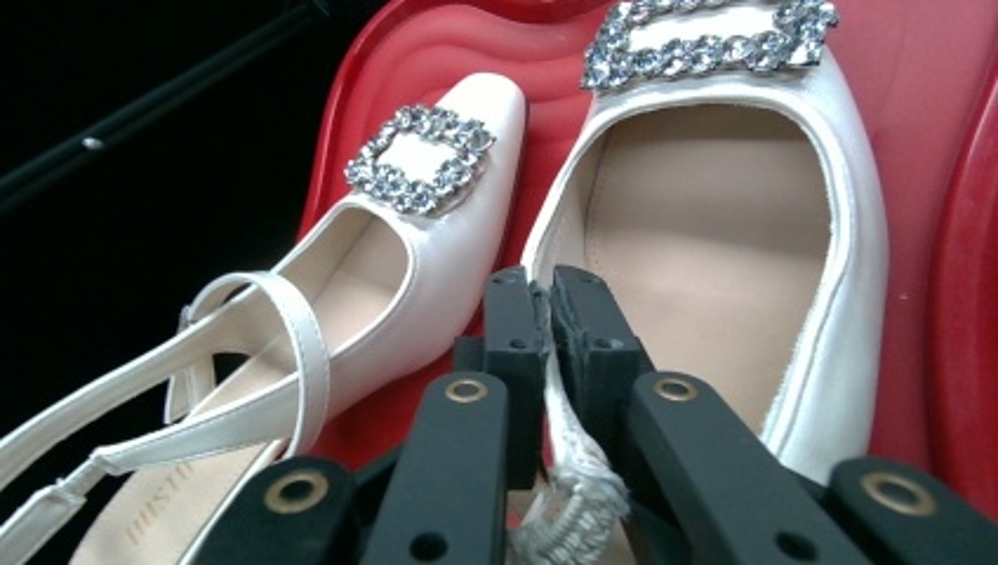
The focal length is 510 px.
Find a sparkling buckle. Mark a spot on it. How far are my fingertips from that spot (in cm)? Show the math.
Where the fingertips would meet: at (537, 321), depth: about 11.2 cm
Sparkling buckle: at (417, 196), depth: about 16.9 cm
Forward = object depth - fingertip depth = 16.9 - 11.2 = 5.7 cm
Right of the fingertips: about -3.5 cm
Down from the fingertips: about -3.7 cm
Straight-line distance = sqrt(forward^2 + right^2 + down^2) = sqrt(5.7^2 + (-3.5)^2 + (-3.7)^2) = 7.6 cm
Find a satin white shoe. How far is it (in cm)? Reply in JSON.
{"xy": [337, 321], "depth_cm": 20.1}
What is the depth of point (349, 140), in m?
0.27
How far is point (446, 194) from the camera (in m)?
0.17
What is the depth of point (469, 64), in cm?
23.4
